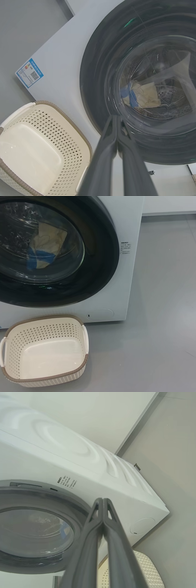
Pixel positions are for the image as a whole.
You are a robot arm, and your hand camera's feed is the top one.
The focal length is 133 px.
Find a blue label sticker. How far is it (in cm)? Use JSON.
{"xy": [29, 72], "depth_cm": 37.9}
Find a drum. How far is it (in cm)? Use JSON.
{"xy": [171, 98], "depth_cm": 35.4}
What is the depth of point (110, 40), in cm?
28.5
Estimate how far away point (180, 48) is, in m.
0.290
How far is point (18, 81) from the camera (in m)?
0.418
